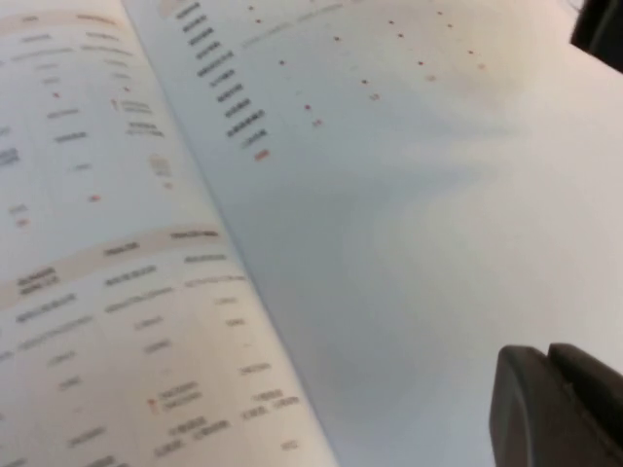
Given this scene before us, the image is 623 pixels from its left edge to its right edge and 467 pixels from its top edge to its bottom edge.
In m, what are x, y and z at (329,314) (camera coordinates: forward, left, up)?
(0.241, -0.009, -0.030)

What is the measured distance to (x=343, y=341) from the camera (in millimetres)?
235

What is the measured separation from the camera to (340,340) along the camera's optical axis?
23.5 cm

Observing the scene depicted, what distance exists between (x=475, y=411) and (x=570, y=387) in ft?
0.449

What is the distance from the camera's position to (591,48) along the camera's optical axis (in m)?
0.210

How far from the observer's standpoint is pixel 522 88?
0.996ft

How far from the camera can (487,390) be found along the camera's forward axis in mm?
224

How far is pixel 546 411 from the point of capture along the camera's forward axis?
85mm

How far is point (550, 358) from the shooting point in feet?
0.339

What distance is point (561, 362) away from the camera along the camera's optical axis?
101 mm

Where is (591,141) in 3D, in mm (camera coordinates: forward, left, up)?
(291, -139, 49)

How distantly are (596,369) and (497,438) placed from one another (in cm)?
2.3

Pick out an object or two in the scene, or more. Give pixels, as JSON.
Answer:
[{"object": "page", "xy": [437, 196]}]

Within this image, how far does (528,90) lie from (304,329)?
17.3cm

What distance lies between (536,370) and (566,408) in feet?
0.041
